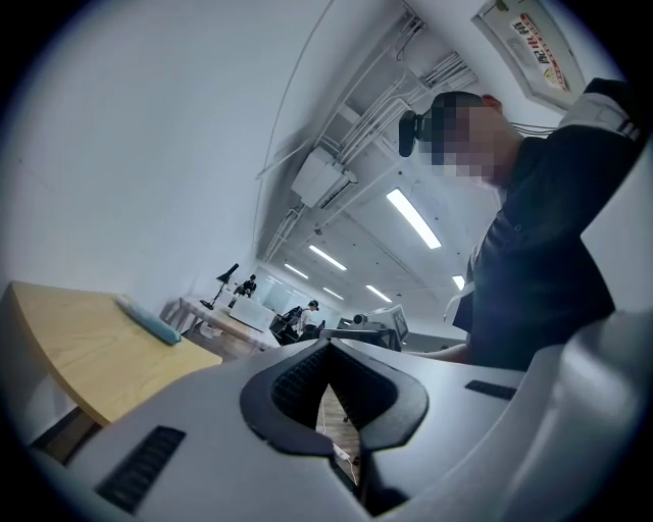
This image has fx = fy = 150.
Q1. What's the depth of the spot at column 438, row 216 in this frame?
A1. 228.7 cm

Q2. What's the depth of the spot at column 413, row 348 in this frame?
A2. 468.5 cm

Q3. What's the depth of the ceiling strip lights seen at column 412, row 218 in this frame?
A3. 196.0 cm

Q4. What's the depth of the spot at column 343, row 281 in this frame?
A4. 572.6 cm

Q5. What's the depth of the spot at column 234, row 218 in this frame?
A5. 152.5 cm

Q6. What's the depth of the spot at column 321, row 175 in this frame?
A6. 206.2 cm

